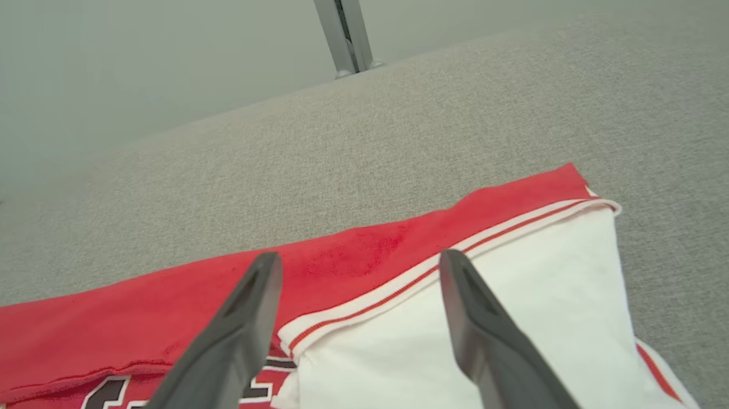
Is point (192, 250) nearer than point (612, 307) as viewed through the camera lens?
No

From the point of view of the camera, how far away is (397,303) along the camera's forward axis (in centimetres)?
17.6

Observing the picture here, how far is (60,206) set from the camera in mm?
393

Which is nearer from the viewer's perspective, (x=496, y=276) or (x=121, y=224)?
(x=496, y=276)

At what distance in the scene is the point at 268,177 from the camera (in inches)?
12.53

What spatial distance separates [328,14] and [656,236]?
0.707 meters

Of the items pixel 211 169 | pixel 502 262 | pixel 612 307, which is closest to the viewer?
pixel 612 307

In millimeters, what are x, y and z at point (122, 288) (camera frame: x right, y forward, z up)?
(-158, 249, -55)

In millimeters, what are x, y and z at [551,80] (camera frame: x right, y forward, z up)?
(146, 324, 96)

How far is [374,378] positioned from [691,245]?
0.529ft

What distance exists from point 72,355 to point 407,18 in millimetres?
743

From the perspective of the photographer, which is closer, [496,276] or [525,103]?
[496,276]

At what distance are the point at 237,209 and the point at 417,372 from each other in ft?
0.628

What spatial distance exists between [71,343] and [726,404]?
1.082 ft

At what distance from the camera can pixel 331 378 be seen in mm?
160

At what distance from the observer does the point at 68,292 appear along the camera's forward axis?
0.279 metres

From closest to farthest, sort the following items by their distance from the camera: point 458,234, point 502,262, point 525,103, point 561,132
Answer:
1. point 502,262
2. point 458,234
3. point 561,132
4. point 525,103

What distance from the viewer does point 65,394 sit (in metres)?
0.213

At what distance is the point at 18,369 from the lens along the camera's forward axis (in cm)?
22.6

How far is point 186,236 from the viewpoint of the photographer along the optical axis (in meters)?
0.289

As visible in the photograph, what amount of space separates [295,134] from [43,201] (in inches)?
11.97

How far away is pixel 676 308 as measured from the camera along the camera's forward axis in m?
0.172

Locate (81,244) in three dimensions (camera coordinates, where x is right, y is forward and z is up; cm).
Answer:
(-24.1, 32.3, -3.4)
